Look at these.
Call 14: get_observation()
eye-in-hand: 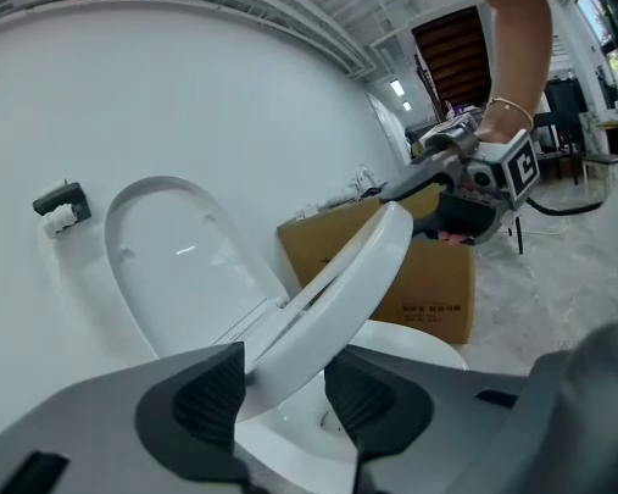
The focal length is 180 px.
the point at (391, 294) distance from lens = 695 mm
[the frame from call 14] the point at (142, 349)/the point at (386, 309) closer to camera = the point at (142, 349)
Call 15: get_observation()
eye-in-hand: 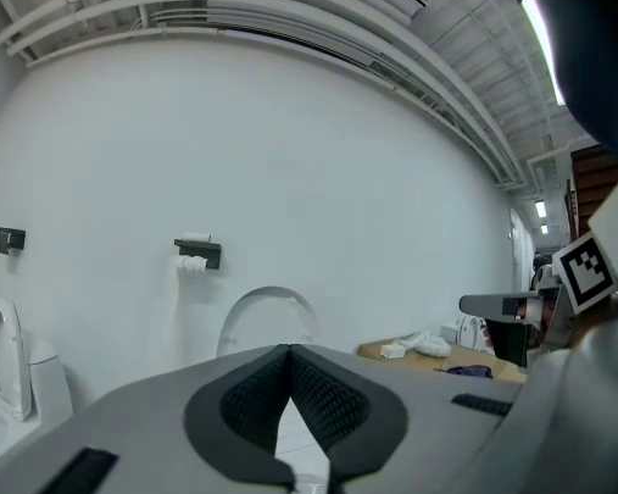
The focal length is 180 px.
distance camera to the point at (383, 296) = 990 mm
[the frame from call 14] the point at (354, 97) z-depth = 2382 mm
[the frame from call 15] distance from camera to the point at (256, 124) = 806 mm
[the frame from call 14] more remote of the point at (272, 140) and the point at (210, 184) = the point at (272, 140)
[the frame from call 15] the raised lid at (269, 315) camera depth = 554 mm
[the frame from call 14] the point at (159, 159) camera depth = 555 mm
